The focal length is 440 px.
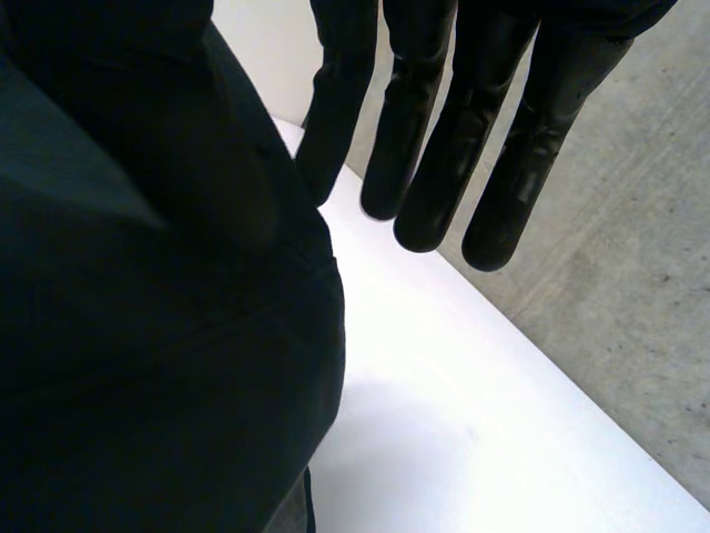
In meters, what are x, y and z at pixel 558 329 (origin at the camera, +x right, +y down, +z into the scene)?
(0.252, 0.081, 0.529)

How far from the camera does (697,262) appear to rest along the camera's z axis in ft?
1.443

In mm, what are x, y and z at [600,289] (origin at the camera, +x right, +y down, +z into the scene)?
(287, 30, 500)

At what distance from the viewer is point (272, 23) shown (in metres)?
0.725

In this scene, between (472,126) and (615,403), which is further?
(615,403)

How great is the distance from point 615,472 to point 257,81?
2.477 ft

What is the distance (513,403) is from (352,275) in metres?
0.194

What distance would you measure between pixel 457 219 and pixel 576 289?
18.9 centimetres

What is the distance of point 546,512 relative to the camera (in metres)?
0.302

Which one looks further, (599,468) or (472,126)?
(599,468)

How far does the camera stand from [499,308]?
0.582 metres

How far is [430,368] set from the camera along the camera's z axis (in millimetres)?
378

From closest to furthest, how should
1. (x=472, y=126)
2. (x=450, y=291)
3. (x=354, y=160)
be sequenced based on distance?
1. (x=472, y=126)
2. (x=450, y=291)
3. (x=354, y=160)

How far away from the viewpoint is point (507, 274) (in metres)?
0.580

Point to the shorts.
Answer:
[144,332]

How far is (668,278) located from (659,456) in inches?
7.33

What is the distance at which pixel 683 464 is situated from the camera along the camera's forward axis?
0.436 m

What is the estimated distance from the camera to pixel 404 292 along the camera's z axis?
482mm
